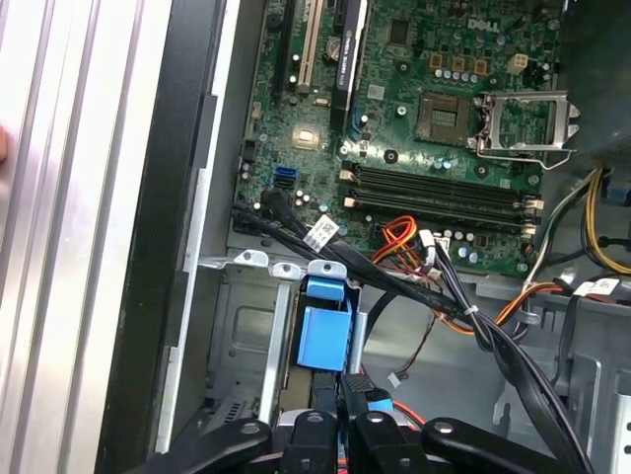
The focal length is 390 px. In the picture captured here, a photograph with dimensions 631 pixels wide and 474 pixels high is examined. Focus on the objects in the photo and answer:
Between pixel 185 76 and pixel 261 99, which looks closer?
pixel 185 76

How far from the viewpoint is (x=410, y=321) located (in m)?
0.330

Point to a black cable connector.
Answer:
(279,204)

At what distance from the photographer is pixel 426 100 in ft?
1.041

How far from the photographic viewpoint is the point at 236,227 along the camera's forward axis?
1.016 ft

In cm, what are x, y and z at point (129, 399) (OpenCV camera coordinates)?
(-7.4, 6.4, 15.7)

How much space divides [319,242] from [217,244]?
79 millimetres

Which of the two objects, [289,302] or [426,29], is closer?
[289,302]

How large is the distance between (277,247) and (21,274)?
0.735 ft

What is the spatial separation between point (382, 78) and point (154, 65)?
199 mm

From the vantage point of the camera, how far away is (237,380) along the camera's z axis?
12.77 inches

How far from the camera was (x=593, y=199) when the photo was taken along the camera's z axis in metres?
0.295

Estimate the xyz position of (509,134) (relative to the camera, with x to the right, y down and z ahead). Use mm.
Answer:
(160, -87, 318)

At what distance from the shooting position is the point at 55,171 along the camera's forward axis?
336 mm

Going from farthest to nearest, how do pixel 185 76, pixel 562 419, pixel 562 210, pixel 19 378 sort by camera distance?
1. pixel 19 378
2. pixel 562 210
3. pixel 562 419
4. pixel 185 76

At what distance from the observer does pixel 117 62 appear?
34.0cm

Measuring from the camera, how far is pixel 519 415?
0.268 metres

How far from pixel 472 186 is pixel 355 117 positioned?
0.108 metres
